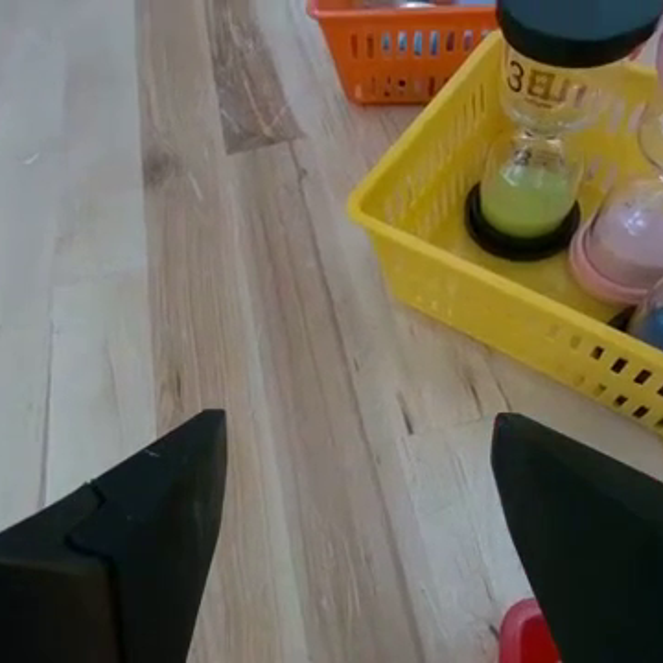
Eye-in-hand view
claw tip to the red basket at (400,48) distance - 8.6 inches
